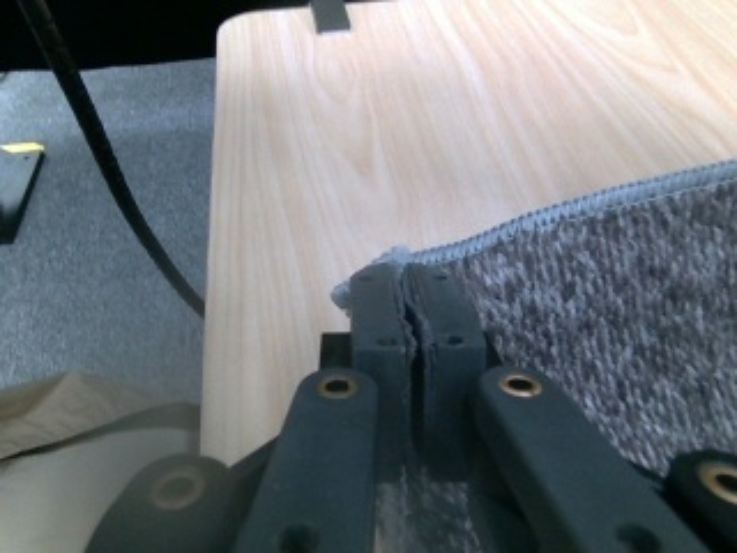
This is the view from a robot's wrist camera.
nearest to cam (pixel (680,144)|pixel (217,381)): pixel (217,381)
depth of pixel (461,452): 8.2 cm
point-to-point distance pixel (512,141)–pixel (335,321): 13.1 cm
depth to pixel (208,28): 106.6 cm
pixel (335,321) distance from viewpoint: 18.4 cm
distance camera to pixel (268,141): 24.6 cm
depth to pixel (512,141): 24.5 cm
